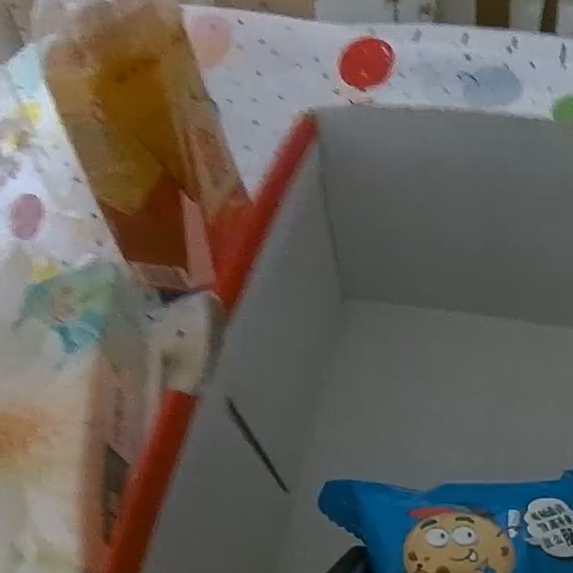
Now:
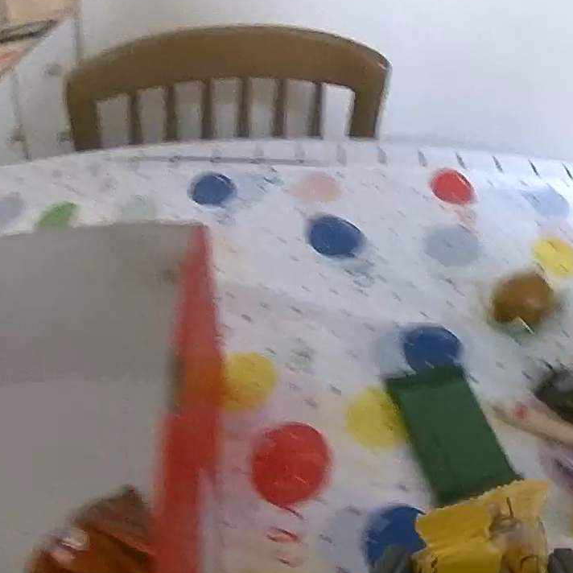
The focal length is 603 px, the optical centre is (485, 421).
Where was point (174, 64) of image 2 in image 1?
out of view
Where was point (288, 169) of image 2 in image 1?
out of view
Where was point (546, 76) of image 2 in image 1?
out of view
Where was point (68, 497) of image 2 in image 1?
out of view
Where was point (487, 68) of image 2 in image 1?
out of view
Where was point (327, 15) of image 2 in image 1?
out of view
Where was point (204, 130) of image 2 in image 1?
out of view
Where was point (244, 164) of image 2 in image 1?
out of view
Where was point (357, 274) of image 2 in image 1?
out of view
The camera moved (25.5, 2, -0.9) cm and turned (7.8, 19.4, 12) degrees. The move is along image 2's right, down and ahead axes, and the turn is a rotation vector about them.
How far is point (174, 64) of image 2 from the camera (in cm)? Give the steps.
Same point in image 1: out of view, so can't triangulate
Estimated depth ≈ 61.1 cm
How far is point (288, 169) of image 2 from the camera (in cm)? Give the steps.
Same point in image 1: out of view, so can't triangulate
Estimated depth ≈ 47.3 cm
